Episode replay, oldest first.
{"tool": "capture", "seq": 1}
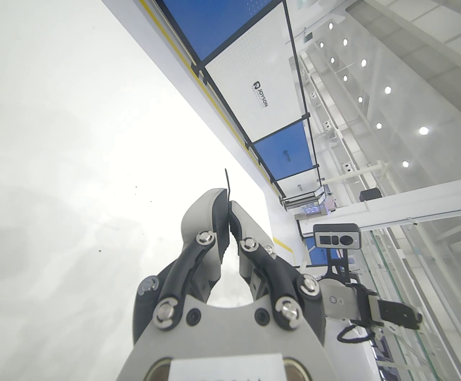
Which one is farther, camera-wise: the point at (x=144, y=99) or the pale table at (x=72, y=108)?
The point at (x=144, y=99)
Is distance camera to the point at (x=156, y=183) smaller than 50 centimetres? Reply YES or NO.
YES
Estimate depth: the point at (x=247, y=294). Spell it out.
Forty-one centimetres
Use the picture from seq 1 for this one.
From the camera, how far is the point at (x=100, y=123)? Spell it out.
Twenty-one centimetres
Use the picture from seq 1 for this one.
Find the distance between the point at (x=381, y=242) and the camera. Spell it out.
Four hundred ten centimetres
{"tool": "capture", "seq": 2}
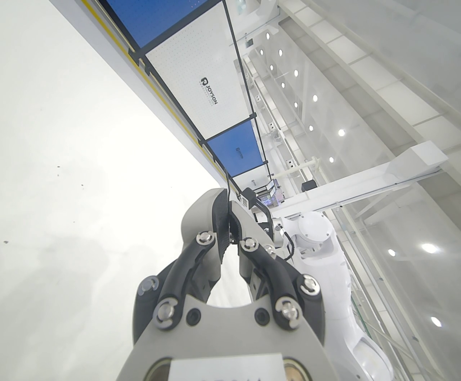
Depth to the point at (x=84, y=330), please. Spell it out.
Fifteen centimetres
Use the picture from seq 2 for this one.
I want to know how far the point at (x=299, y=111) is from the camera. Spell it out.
Five hundred sixteen centimetres
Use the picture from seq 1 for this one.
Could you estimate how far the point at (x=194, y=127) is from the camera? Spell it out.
Forty-one centimetres
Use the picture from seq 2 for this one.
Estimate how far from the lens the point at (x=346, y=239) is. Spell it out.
Four hundred sixty-nine centimetres
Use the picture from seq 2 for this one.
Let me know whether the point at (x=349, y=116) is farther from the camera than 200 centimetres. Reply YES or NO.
YES
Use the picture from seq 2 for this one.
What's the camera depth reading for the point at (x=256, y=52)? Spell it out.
Five hundred sixty-one centimetres
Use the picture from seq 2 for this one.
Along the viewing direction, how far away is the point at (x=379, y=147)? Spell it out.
Three hundred thirty-three centimetres
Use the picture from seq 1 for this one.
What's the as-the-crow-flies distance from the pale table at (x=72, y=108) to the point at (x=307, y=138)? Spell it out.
Three hundred one centimetres
